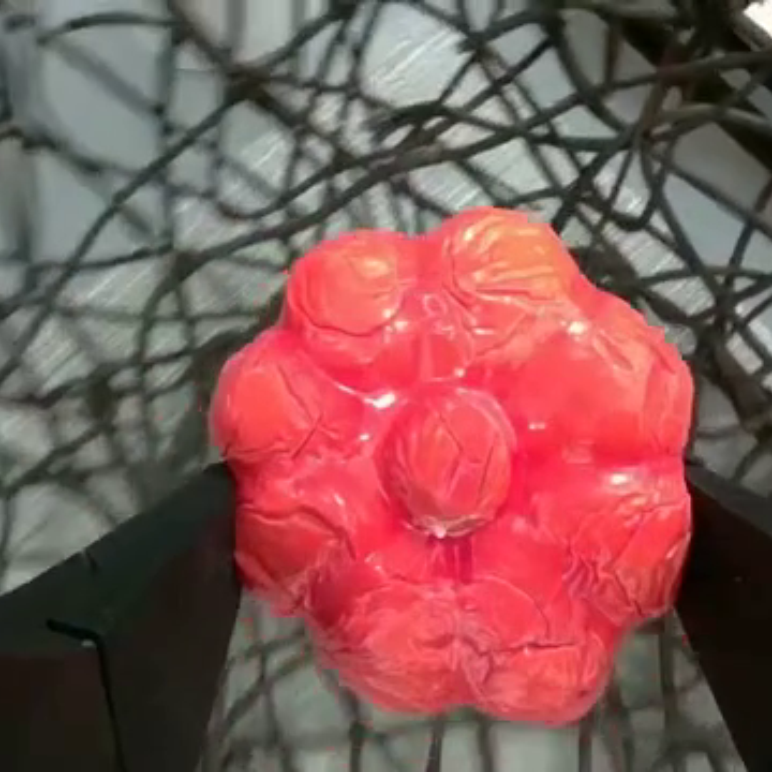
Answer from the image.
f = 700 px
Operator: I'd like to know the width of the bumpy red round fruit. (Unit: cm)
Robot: 6.1 centimetres
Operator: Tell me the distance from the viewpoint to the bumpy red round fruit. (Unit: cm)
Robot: 8.6 centimetres
